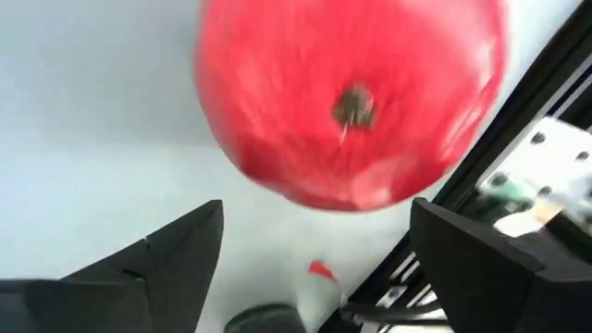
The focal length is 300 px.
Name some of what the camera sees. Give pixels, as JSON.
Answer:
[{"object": "apple", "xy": [351, 97]}]

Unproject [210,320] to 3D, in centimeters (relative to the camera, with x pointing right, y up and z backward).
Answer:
(-6.3, -11.7, -22.5)

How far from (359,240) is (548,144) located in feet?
0.41

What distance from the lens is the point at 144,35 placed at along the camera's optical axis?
10.4 centimetres

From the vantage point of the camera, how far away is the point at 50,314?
38 millimetres

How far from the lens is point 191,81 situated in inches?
4.63

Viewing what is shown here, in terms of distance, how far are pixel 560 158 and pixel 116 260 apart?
0.764ft

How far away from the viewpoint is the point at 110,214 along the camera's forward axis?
0.480 ft

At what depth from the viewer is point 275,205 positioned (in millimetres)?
168

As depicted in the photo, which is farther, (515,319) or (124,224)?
(124,224)

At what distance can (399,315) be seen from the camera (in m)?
0.22

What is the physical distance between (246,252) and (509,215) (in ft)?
0.52

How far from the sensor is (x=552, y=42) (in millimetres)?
144

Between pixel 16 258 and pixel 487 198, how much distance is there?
26.4 centimetres

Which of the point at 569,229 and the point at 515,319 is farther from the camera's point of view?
the point at 569,229

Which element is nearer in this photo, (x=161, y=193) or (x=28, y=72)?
(x=28, y=72)

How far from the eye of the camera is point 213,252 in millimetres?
94

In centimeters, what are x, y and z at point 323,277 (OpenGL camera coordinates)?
(2.1, -8.4, -22.4)
